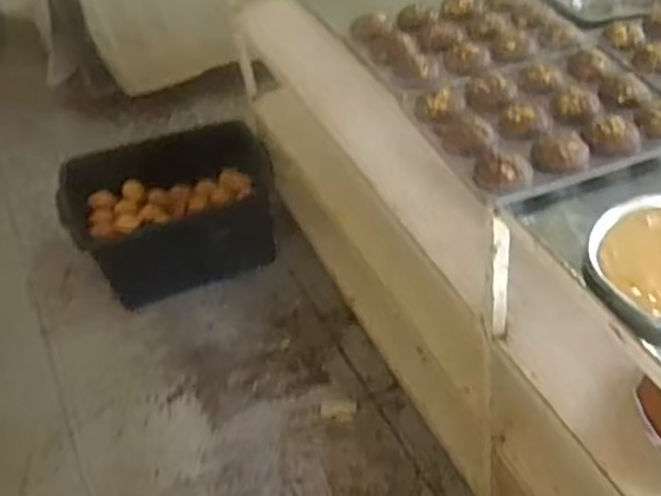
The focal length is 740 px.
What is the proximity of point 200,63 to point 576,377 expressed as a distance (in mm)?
2078

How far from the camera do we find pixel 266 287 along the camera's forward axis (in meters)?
2.040

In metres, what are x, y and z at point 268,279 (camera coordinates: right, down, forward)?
(-0.148, 0.082, 2.053)

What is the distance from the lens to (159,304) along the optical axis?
205.4 centimetres

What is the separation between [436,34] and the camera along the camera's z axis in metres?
1.107

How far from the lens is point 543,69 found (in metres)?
1.019

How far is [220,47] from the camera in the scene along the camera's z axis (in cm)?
265.3

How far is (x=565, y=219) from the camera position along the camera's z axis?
2.890ft

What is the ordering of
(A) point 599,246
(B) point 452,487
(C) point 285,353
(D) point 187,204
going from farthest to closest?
(D) point 187,204, (C) point 285,353, (B) point 452,487, (A) point 599,246

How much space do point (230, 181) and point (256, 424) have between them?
30.36 inches

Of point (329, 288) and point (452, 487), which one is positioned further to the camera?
point (329, 288)

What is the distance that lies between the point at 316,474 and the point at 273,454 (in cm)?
11.3

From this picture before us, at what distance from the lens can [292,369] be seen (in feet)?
6.077

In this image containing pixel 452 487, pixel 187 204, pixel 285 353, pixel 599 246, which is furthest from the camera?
pixel 187 204

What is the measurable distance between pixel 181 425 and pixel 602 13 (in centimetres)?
124.5

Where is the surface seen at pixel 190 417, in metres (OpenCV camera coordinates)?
(-0.295, 0.379, 1.769)

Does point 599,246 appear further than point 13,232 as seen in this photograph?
No

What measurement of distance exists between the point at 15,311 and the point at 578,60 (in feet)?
5.280

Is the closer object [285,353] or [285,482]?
[285,482]

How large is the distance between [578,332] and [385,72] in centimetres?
46.9

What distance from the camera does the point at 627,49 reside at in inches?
41.86

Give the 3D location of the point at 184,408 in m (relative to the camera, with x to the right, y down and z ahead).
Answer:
(-0.312, 0.362, 1.793)

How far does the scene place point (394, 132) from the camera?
1.386 metres
